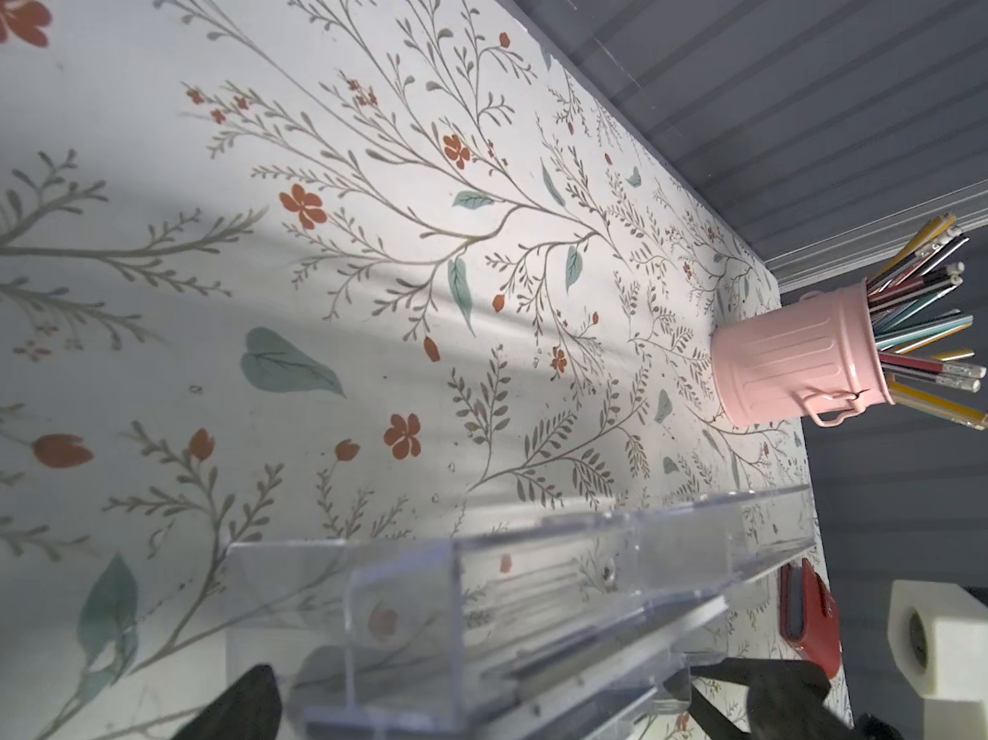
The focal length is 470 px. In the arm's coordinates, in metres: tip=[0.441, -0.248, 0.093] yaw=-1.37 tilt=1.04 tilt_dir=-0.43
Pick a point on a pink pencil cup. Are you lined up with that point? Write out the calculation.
Pink pencil cup: at (793, 360)
Where the gripper would land, going straight down: (329, 655)
Gap right in the image ≈ 0.325 m
Gap up in the image ≈ 0.174 m
Image right, in the arm's axes = (cos(yaw), sin(yaw)) = (cos(-1.37), sin(-1.37)) = (0.199, -0.980)
Image up, in the arm's axes = (-sin(yaw), cos(yaw)) = (0.980, 0.199)
Move = gap right × image right + gap up × image up = 0.325 × (0.199, -0.980) + 0.174 × (0.980, 0.199) = (0.235, -0.284) m
New position = tip + move = (0.441, -0.248) + (0.235, -0.284) = (0.676, -0.532) m
Length of the move = √(0.235² + (-0.284)²) = 0.369 m
Lined up (within 0.02 m)? 0.369 ≥ 0.02, so no
